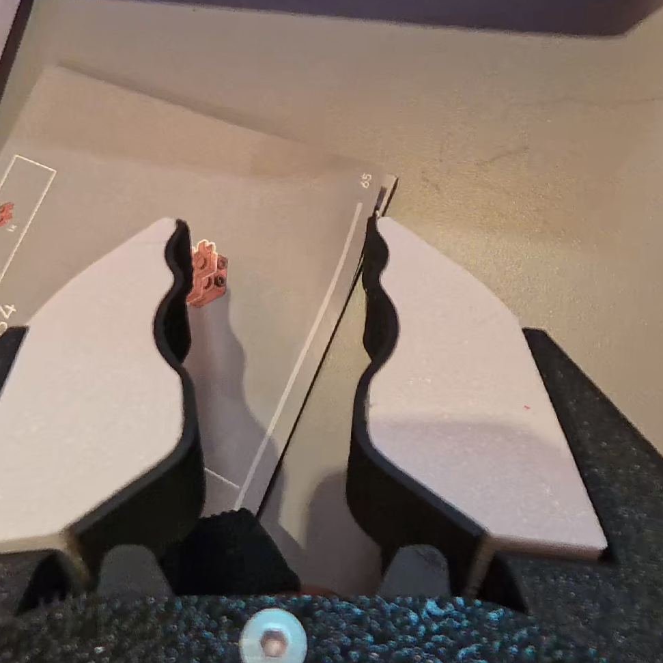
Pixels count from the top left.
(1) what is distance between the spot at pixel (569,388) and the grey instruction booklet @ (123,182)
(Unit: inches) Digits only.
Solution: 5.4
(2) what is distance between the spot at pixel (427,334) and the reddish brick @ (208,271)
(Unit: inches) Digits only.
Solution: 3.3
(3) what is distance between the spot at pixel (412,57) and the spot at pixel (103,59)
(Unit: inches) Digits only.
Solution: 4.0
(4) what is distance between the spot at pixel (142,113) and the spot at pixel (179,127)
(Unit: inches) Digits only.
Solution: 0.6
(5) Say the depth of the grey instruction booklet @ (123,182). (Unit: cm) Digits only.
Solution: 16.3
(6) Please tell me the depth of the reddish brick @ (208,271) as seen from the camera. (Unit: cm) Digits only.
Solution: 15.6
